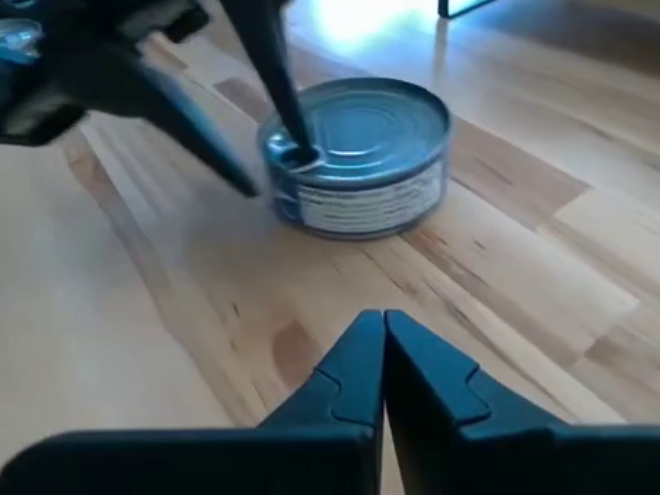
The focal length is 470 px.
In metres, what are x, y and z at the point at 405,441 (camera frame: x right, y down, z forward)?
(0.013, 0.034, 0.082)

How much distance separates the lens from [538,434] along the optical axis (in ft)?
0.13

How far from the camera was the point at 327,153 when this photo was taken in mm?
196

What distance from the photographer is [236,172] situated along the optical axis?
196 mm

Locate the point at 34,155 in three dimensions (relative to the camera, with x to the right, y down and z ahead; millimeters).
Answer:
(-177, -55, 287)

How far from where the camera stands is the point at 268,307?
18.2 centimetres

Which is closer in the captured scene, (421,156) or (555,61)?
(421,156)

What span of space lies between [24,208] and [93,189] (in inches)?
1.39

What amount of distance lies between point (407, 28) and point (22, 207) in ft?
0.94

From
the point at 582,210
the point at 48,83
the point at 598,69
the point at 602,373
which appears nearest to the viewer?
the point at 602,373

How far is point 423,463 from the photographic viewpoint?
0.237 ft

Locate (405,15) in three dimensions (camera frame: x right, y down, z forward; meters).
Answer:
(0.062, -0.189, 0.382)

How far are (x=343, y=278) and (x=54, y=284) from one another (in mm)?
124

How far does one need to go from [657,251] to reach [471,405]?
16.2 cm

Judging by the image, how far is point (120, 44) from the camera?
0.18m

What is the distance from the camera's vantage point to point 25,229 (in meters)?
0.23

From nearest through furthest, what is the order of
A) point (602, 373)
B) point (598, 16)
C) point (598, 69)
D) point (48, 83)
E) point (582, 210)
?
point (602, 373) < point (48, 83) < point (582, 210) < point (598, 69) < point (598, 16)

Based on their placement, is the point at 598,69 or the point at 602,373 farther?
the point at 598,69

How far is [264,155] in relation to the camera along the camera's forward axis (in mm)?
201

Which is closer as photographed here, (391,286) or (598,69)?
(391,286)

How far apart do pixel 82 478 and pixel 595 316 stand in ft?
0.56

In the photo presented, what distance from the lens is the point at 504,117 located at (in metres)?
0.26

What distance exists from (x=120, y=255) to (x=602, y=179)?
222 mm
